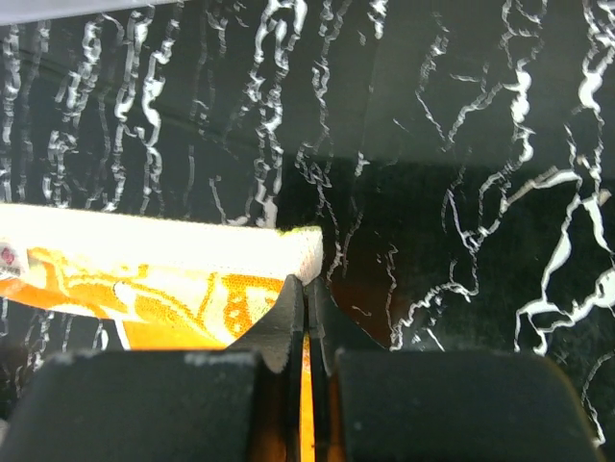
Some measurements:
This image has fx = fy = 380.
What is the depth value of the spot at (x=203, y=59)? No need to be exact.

327 millimetres

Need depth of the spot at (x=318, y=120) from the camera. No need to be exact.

277 millimetres

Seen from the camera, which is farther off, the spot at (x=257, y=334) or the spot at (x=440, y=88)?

the spot at (x=440, y=88)

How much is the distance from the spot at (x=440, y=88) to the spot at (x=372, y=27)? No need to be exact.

67 millimetres

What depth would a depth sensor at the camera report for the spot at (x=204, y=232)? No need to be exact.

168 millimetres

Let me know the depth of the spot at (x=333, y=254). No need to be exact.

272 millimetres

